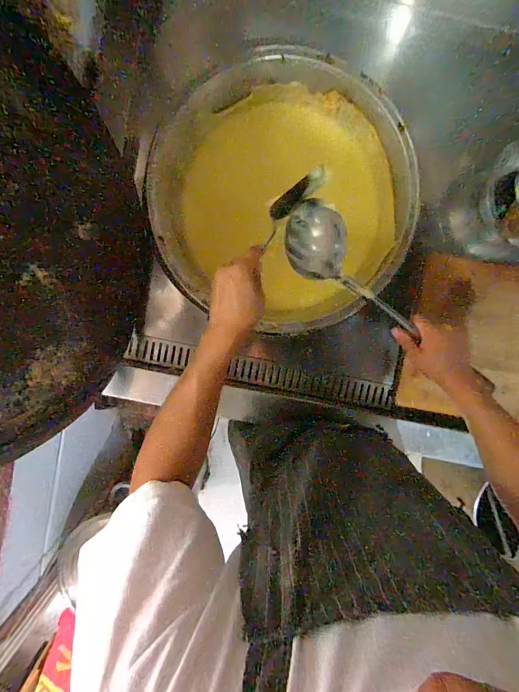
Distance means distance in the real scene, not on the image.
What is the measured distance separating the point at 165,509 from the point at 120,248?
458 mm

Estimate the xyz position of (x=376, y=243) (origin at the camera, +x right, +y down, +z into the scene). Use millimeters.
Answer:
(264, -231, 722)

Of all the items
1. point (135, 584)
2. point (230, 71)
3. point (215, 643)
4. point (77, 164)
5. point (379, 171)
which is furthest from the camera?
point (379, 171)

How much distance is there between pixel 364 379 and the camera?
688 mm

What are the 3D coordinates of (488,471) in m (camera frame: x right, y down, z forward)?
(0.315, 0.173, 0.442)

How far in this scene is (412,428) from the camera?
638mm

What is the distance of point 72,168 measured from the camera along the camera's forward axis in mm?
483

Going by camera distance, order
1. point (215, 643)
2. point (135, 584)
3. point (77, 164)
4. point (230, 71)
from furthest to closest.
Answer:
1. point (230, 71)
2. point (77, 164)
3. point (135, 584)
4. point (215, 643)

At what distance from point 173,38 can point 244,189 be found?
0.277 metres

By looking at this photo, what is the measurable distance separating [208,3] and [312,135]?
0.911 ft

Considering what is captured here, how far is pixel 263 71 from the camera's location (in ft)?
2.036

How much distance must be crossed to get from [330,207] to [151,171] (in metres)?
0.393

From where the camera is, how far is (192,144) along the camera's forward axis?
653 millimetres

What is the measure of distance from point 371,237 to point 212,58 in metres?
0.463

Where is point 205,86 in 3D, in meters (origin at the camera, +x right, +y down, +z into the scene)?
(-0.102, -0.492, 0.609)

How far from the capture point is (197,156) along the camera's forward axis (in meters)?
0.672

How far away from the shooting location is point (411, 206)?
61.6cm

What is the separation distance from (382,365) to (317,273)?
32.8cm

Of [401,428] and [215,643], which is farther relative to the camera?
[401,428]

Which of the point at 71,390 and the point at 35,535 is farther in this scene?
the point at 35,535

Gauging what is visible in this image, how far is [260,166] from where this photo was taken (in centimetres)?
71.7

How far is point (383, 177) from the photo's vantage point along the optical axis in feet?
2.233

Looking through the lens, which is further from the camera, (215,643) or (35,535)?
(35,535)
